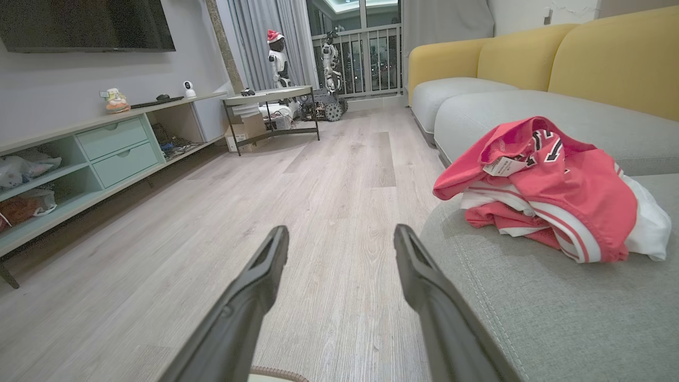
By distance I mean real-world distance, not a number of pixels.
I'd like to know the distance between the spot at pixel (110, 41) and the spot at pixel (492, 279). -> Approx. 2.53 m.
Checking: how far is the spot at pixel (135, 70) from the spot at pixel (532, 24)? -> Approx. 3.24 m.
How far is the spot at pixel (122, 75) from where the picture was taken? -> Approx. 1.90 m.
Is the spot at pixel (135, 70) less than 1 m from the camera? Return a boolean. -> False
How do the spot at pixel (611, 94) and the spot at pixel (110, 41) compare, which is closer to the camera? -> The spot at pixel (611, 94).
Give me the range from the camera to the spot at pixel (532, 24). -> Approx. 2.19 m.
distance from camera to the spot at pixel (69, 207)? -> Approx. 1.25 m.
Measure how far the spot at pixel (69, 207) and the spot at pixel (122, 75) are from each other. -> Approx. 1.16 m.
